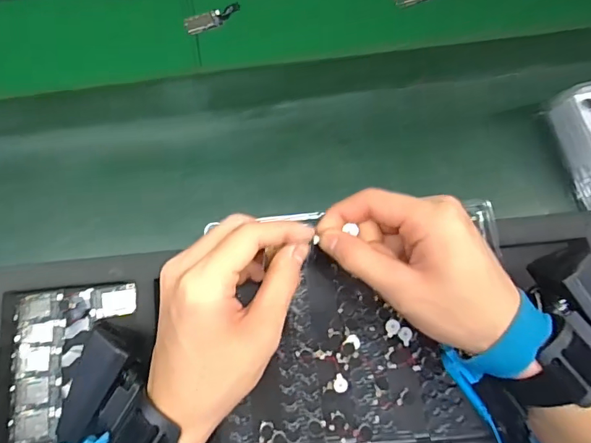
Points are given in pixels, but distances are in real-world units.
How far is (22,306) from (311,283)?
231 mm

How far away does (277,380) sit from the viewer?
338 millimetres

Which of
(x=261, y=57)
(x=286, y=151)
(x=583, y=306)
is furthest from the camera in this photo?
(x=261, y=57)

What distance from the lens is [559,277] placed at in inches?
12.13

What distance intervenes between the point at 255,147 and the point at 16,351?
0.26m

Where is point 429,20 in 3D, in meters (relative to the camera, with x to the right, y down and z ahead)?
(0.133, -0.207, 0.457)

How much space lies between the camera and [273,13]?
447 mm

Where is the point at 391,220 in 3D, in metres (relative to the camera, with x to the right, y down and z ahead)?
(0.055, -0.002, 0.283)

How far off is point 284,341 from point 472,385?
120mm

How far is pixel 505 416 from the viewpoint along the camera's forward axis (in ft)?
0.98

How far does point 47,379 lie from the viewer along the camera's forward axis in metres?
0.33

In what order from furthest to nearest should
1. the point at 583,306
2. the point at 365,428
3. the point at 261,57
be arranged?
the point at 261,57
the point at 365,428
the point at 583,306

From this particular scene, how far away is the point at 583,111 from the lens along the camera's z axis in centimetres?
40.5

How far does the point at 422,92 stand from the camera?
426mm

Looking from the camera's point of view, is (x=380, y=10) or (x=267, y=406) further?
(x=380, y=10)

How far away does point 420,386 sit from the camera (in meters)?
0.35

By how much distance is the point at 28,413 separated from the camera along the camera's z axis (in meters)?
0.32

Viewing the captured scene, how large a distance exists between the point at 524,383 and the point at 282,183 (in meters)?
0.22

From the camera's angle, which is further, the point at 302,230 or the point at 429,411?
the point at 429,411

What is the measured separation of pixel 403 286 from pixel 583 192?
0.24 meters

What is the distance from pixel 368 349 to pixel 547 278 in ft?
0.41

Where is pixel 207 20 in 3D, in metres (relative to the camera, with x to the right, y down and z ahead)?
(-0.092, -0.210, 0.430)

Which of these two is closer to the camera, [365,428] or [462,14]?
[365,428]
